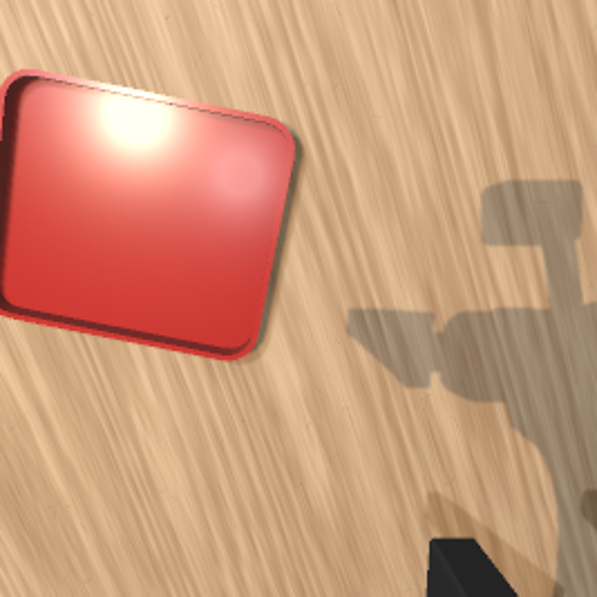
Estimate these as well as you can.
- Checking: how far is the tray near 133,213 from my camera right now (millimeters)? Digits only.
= 362
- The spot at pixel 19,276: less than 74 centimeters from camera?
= yes
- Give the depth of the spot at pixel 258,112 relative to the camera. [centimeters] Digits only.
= 35.4
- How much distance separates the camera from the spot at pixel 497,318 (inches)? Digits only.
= 15.2
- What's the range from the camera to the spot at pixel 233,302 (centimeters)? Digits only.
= 37.7
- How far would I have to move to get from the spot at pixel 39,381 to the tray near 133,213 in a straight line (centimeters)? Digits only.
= 13.0
